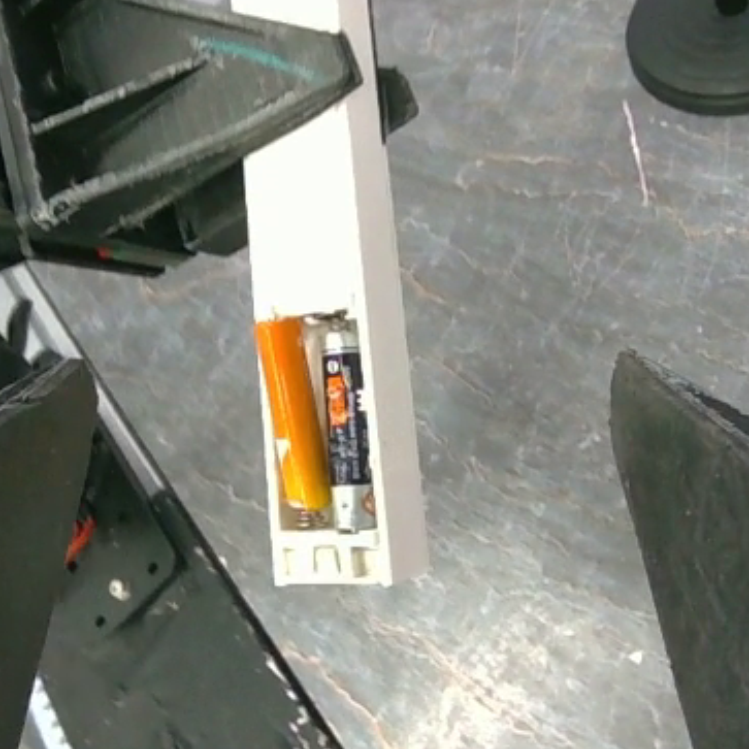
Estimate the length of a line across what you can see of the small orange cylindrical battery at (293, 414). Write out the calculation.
Physical size: about 4.3 cm
Edges: (278, 318), (309, 512)
Size in pixels = sqrt((309 - 278)^2 + (512 - 318)^2) = 196 px
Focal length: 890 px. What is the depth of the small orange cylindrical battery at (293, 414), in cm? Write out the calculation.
Distance = focal length * physical size / size in pixels = 890 * 4.3 / 196 = 19.5 cm
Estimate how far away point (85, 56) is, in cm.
23.1
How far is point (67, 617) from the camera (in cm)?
49.2
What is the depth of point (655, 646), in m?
0.367
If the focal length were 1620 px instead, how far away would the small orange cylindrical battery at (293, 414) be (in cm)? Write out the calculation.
Distance = focal length * physical size / size in pixels = 1620 * 4.3 / 196 = 35.5 cm
